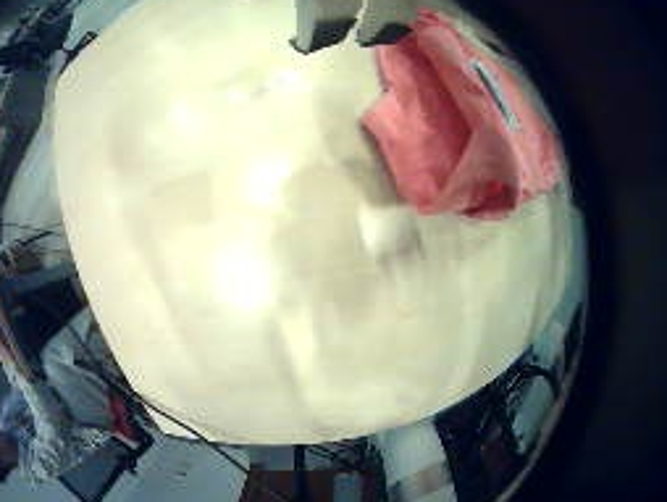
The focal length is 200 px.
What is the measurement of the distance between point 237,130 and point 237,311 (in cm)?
16.9

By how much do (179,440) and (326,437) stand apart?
1980mm

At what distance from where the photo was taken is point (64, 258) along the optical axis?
1.717 ft

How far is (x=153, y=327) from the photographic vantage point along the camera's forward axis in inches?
5.82

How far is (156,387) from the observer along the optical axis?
158mm

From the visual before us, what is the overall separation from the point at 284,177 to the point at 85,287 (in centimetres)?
31.3

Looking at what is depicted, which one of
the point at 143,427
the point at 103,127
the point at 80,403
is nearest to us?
the point at 103,127

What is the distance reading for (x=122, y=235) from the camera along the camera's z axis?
127 millimetres

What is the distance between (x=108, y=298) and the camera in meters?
0.129

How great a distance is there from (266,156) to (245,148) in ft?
0.065

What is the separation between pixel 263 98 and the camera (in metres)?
0.146

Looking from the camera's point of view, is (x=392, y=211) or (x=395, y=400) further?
(x=395, y=400)

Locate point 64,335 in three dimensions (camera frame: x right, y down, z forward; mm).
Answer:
(-988, 327, 208)

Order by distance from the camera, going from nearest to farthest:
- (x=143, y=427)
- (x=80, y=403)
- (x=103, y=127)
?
(x=103, y=127), (x=80, y=403), (x=143, y=427)

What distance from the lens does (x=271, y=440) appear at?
0.202 metres

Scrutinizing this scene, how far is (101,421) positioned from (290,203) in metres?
1.228

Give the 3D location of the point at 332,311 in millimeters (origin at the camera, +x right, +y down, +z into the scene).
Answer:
(1, 54, 182)

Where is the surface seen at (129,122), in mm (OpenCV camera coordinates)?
(-193, -158, 114)

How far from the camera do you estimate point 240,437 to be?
0.634 feet

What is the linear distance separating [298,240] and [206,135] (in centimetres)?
12.7

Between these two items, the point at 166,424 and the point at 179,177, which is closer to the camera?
the point at 179,177

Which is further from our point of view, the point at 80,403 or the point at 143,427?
the point at 143,427

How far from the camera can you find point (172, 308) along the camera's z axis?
0.494ft
